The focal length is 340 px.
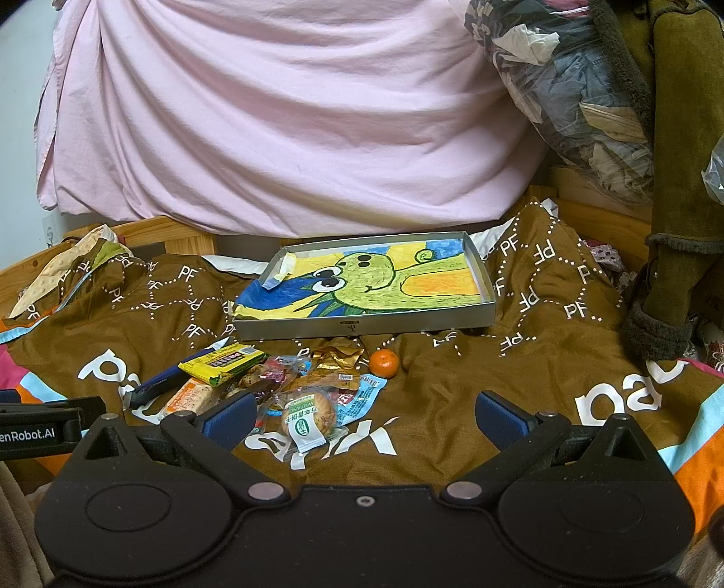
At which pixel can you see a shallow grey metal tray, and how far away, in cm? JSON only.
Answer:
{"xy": [362, 327], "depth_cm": 42.1}

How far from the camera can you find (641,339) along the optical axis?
0.841ft

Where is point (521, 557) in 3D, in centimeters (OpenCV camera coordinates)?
(2.4, 3.7, 3.8)

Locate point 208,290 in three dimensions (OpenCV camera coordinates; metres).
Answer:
(-0.269, -0.037, 0.531)

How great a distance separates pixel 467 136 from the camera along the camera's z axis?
0.59 m

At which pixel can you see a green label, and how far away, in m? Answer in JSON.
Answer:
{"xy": [308, 421], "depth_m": 0.265}

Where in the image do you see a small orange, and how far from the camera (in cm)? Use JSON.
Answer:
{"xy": [383, 363], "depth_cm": 36.5}

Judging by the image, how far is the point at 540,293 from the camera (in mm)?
407

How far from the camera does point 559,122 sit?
393 millimetres

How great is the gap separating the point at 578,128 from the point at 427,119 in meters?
0.29

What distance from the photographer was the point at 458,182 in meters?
0.59

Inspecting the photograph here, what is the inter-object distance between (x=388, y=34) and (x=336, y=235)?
1.462ft

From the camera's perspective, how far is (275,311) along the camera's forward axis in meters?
0.50

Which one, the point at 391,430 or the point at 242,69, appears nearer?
the point at 391,430

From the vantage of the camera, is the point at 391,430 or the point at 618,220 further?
the point at 618,220

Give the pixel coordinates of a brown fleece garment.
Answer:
[679, 226]

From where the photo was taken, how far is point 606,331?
1.016ft

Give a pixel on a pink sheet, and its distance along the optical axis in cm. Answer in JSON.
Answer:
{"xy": [281, 127], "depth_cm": 55.8}

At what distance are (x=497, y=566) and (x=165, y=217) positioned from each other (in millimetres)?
747

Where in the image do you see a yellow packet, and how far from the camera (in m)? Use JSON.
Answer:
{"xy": [222, 360], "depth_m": 0.351}

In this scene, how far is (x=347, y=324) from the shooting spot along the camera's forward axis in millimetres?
421

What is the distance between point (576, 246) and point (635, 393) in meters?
0.23

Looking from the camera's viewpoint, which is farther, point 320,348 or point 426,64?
point 426,64
